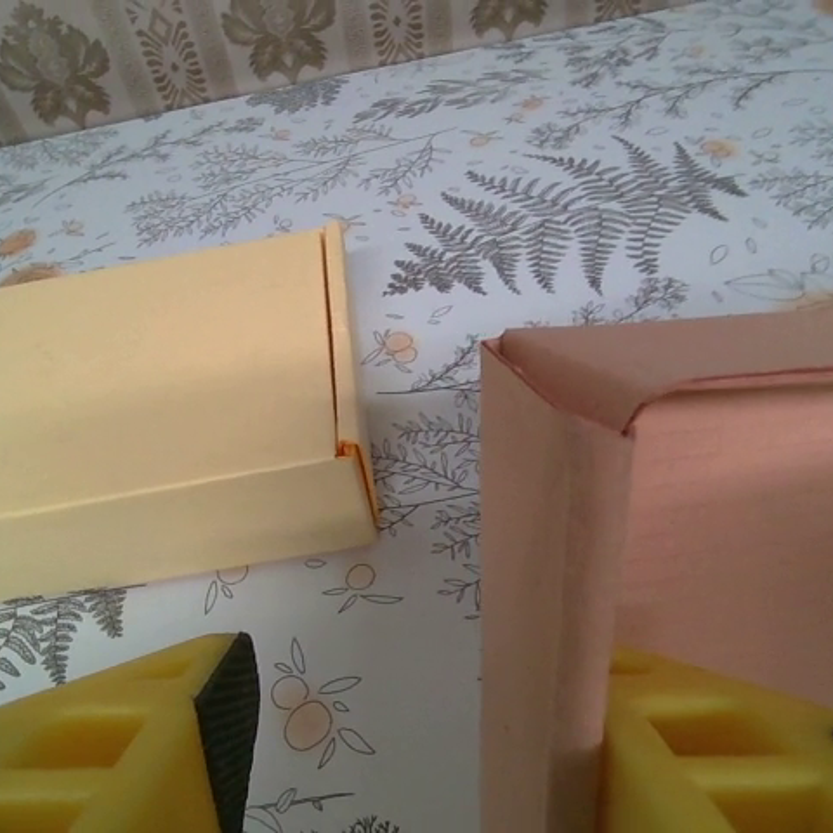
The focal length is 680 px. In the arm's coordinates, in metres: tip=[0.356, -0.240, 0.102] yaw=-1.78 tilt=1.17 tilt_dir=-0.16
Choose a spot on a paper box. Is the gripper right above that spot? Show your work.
Paper box: pixel (132, 424)
Spot straight below the gripper: (430, 801)
Offset right in the image ≈ -0.076 m
Offset up in the image ≈ 0.087 m
Image right, in the arm's axes = (cos(yaw), sin(yaw)) = (cos(-1.78), sin(-1.78)) = (-0.208, -0.978)
Image up, in the arm's axes = (-sin(yaw), cos(yaw)) = (0.978, -0.208)
Move = offset right × image right + offset up × image up = -0.076 × (-0.208, -0.978) + 0.087 × (0.978, -0.208) = (0.101, 0.056) m
Goal = tip + move = (0.356, -0.240) + (0.101, 0.056) = (0.457, -0.184) m
Distance to move = √(0.101² + 0.056²) = 0.115 m
Lined up (within 0.02 m)? 0.115 ≥ 0.02, so no
